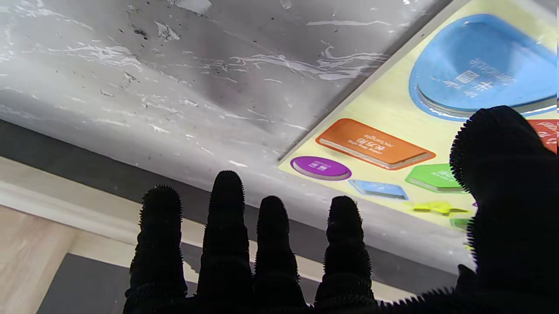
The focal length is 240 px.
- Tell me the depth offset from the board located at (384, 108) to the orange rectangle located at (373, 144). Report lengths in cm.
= 3.3
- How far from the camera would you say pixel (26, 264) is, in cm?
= 32.9
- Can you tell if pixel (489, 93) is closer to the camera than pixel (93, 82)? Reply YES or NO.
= YES
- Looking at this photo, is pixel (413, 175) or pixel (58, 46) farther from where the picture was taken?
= pixel (413, 175)
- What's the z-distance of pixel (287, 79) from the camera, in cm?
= 11.3
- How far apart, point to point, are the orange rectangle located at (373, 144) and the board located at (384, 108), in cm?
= 3.7
